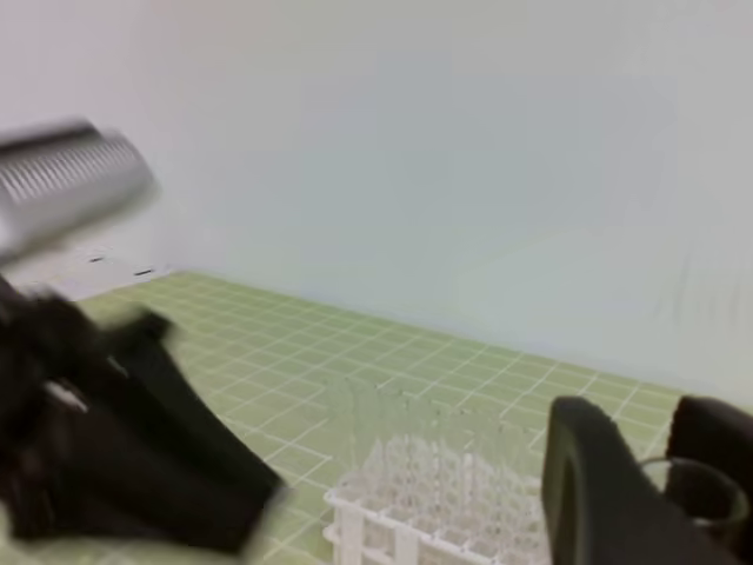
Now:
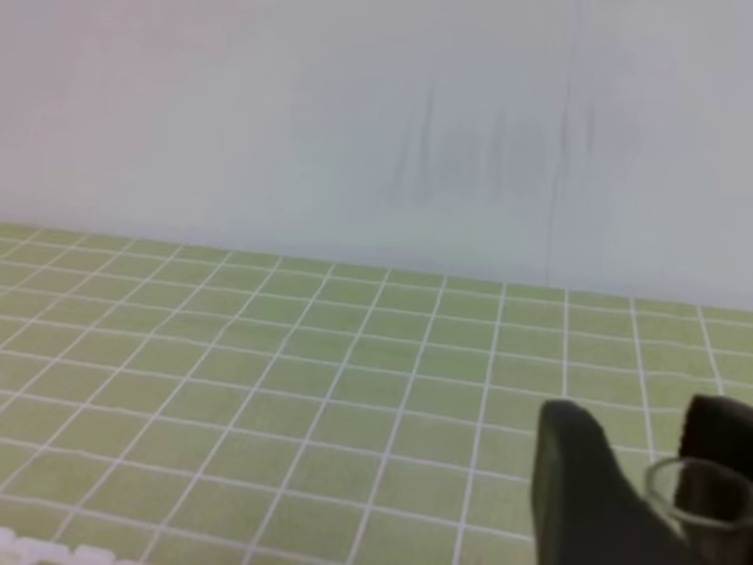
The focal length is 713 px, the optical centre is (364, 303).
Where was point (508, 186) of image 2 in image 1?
[742, 329]
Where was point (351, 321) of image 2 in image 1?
[609, 408]
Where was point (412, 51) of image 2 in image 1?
[675, 231]
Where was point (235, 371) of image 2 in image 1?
[527, 422]
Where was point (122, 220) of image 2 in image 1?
[453, 324]
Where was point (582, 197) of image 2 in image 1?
out of view
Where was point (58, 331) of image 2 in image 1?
[415, 382]
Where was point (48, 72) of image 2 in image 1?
[428, 227]
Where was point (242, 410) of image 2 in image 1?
[531, 442]
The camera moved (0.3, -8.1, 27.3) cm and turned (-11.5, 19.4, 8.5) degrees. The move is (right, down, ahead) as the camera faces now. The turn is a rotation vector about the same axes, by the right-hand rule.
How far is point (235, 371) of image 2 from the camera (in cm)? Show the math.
In image 1: (527, 422)
Lens distortion: small
Without the rotation = (527, 422) rotated by (11.5, -19.4, -8.5) degrees = (287, 269)
Disparity in y = 269 - 371 = -102 px
Pixels from centre = 269 - 303 = -34 px
Depth = (focal length · move down - pixels from centre · move ahead) / disparity = (713 · (-8.1) - (-34) · 27.3) / (-102) = (-5775.3 - (-928.2)) / (-102) = -4847.1 / (-102) = 47.5 cm
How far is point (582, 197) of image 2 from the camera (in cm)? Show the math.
In image 1: out of view, so can't triangulate
Estimated depth ≈ 51.7 cm
